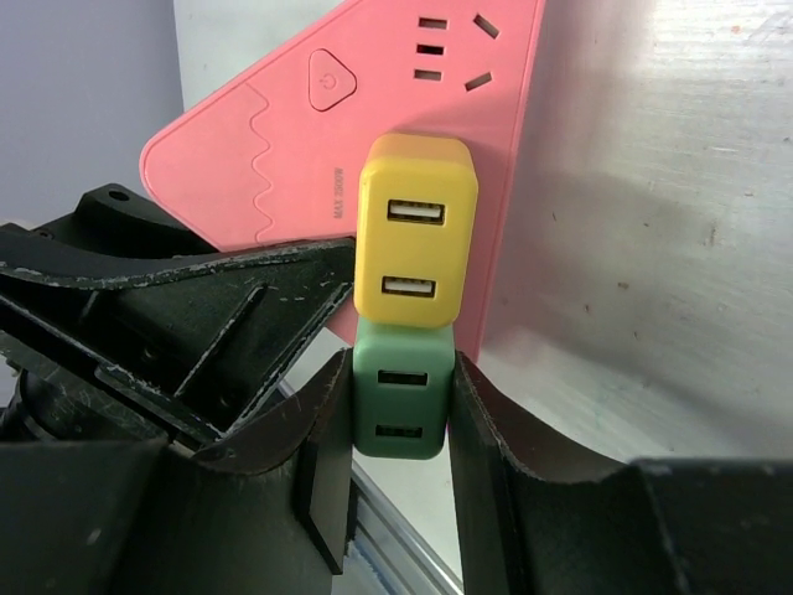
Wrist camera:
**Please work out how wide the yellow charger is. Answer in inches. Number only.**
1.0

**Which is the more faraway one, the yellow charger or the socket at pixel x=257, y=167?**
socket

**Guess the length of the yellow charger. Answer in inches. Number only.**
1.9

